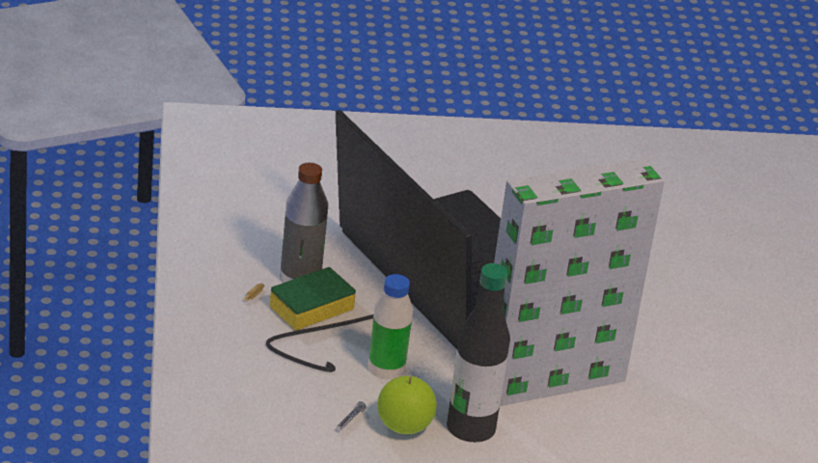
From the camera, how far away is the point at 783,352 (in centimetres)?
302.4

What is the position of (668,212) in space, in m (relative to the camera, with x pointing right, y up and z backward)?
(0.357, 0.026, -3.262)

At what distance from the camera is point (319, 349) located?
293.2 cm

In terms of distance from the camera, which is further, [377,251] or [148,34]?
[148,34]

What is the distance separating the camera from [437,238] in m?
2.892

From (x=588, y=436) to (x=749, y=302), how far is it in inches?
15.02

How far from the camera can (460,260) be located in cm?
285.7

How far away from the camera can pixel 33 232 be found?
175.11 inches

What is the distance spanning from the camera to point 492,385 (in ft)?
9.085

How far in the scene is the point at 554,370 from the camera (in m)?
2.878

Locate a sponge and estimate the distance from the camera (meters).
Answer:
(312, 298), 2.964 meters

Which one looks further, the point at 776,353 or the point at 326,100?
the point at 326,100

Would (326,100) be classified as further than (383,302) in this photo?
Yes

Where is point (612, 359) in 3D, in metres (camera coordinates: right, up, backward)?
(0.250, -0.157, -2.908)

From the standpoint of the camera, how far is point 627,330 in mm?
2889

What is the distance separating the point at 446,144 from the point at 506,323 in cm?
60.0

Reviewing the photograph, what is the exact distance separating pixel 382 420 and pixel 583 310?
0.904 feet

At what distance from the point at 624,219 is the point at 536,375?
0.232 meters
